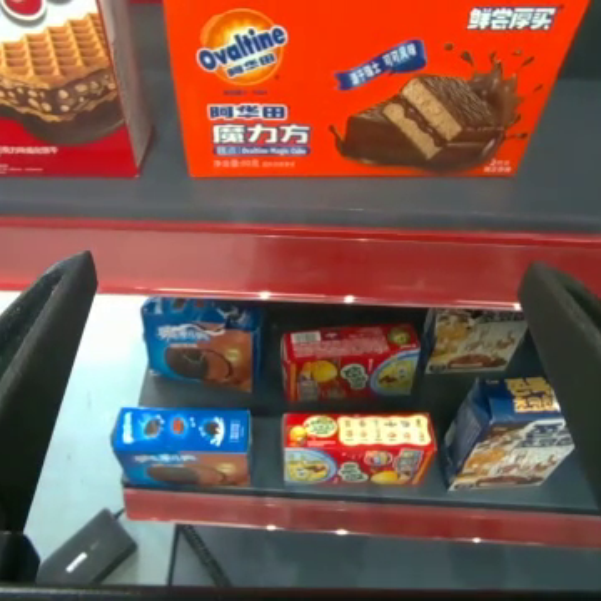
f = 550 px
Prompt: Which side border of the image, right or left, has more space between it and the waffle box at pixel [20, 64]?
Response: right

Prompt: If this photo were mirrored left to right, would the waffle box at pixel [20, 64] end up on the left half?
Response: no

